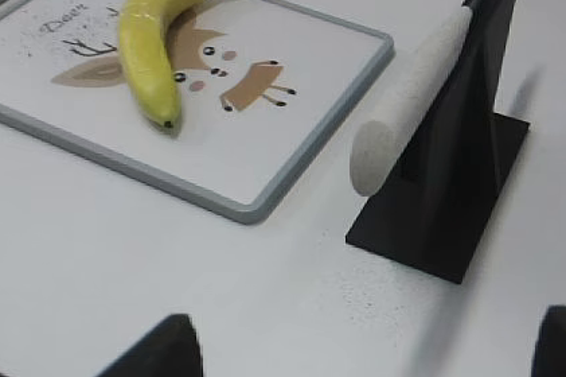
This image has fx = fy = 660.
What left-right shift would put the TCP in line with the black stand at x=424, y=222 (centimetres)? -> 4 centimetres to the right
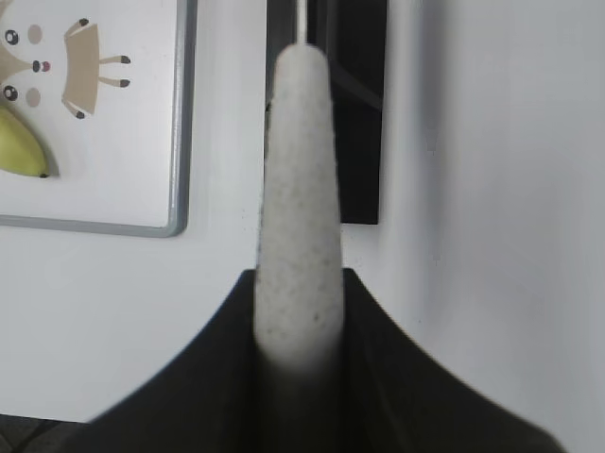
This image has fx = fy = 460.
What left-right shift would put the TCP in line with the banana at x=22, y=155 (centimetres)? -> 18 centimetres to the left
